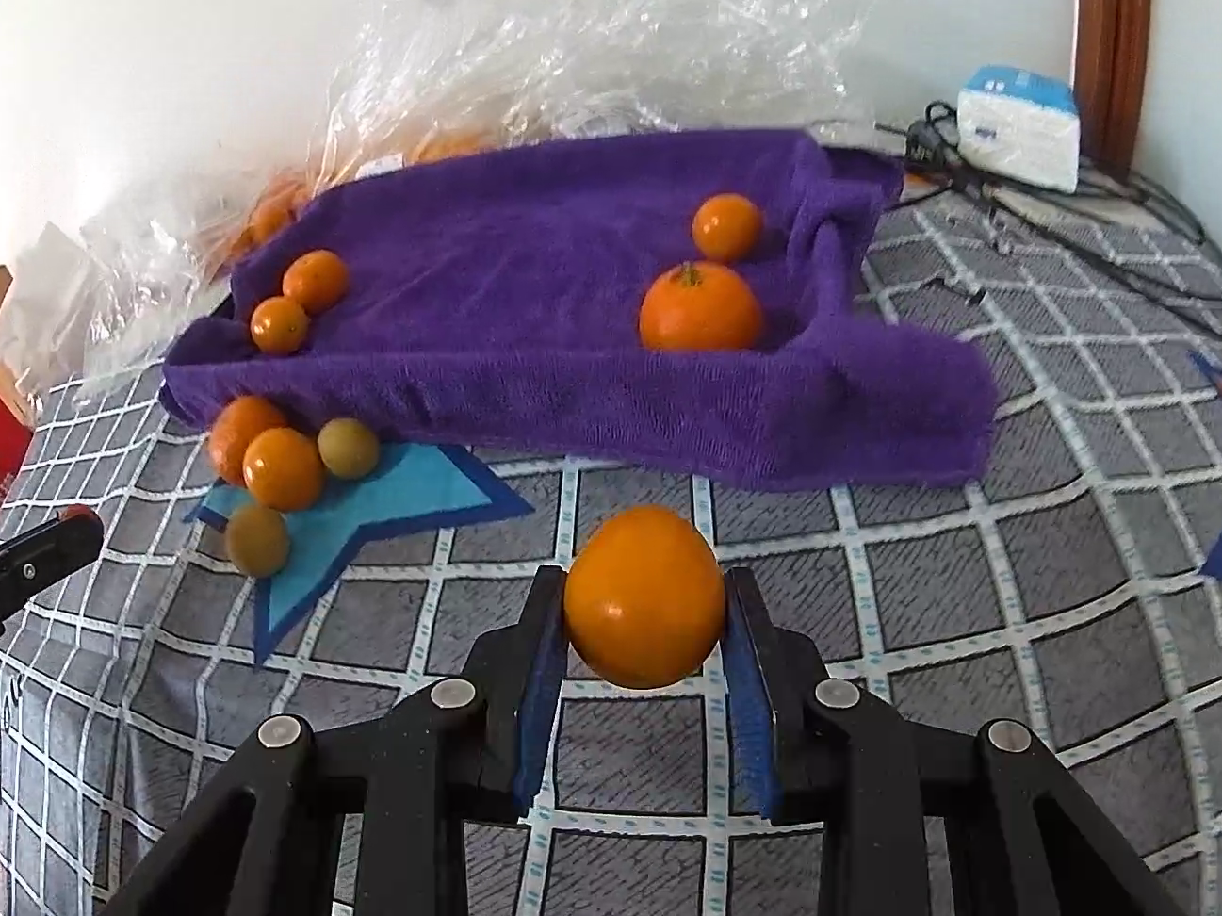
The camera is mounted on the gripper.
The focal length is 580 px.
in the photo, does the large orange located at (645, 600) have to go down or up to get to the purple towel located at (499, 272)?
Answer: Up
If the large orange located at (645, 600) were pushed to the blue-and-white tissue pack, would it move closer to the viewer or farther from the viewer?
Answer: Farther
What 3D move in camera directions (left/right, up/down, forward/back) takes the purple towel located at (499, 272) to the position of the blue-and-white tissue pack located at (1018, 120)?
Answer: Right 314 mm, up 121 mm, back 3 mm
